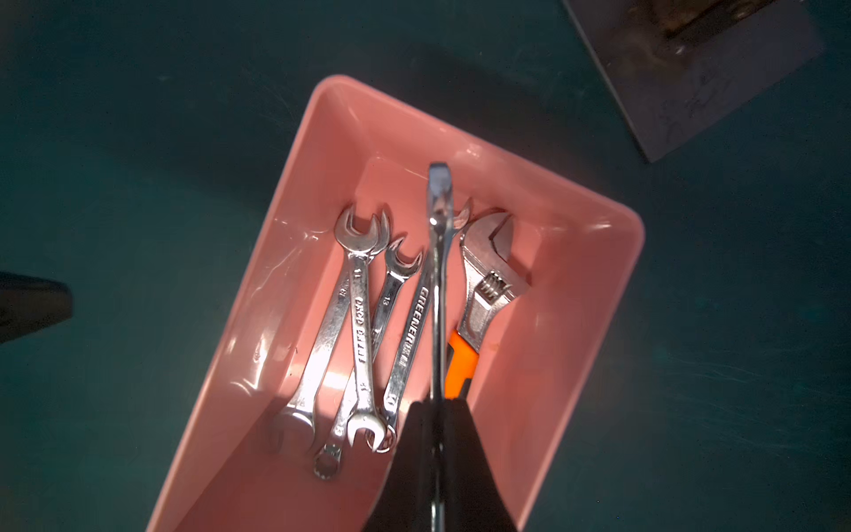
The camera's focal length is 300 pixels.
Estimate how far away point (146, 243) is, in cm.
20.8
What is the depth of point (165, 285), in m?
0.210
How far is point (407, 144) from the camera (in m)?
0.167
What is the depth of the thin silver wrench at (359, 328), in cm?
20.0
